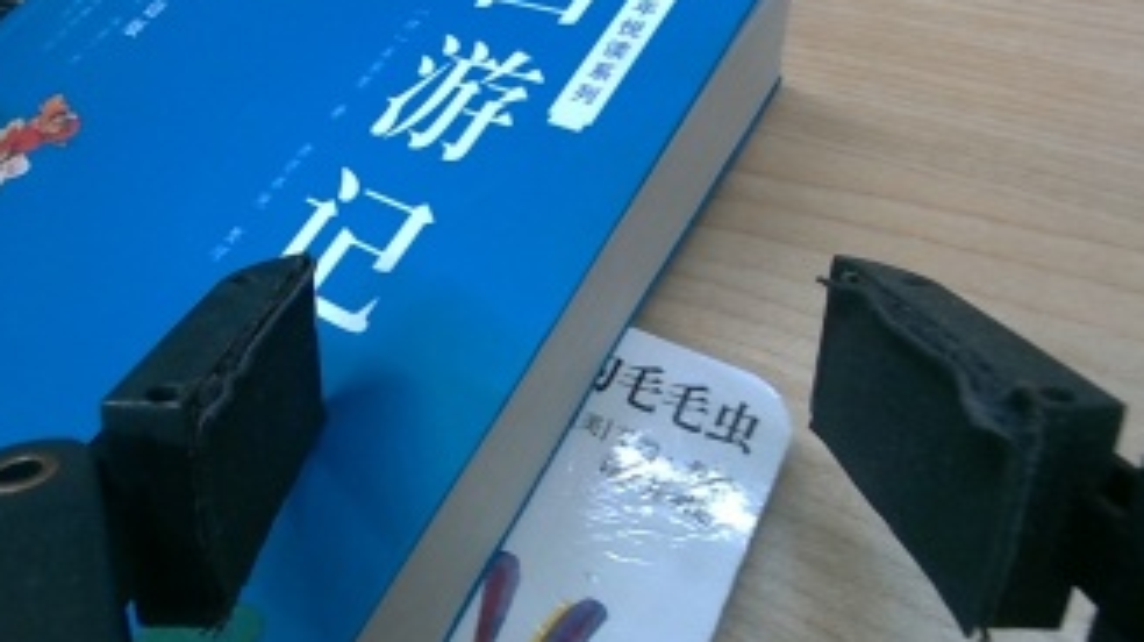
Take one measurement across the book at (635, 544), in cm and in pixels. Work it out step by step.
Physical span ≈ 3.3 cm
Endpoints: (534, 490), (728, 594)
Span in the image = sqrt((728 - 534)^2 + (594 - 490)^2) = 220 px
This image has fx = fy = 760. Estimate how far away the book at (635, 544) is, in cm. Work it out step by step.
Depth = focal length * physical span / span in the image = 760 * 3.3 / 220 = 11.4 cm
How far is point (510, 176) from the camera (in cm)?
11.8
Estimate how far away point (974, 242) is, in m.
0.140
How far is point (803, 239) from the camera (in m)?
0.149
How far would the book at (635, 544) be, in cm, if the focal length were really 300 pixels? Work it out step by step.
Depth = focal length * physical span / span in the image = 300 * 3.3 / 220 = 4.5 cm
